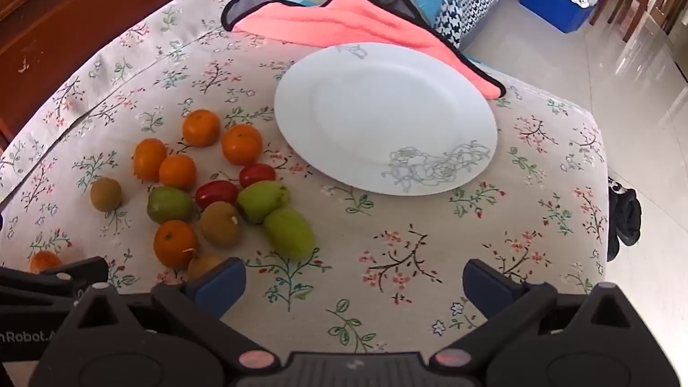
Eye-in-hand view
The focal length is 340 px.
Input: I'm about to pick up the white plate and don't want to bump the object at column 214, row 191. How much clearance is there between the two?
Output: 55 mm.
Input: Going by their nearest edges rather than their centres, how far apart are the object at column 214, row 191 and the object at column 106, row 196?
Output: 67 mm.
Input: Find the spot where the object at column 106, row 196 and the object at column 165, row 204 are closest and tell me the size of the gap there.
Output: 36 mm.
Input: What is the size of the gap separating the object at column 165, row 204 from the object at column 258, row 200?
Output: 34 mm.
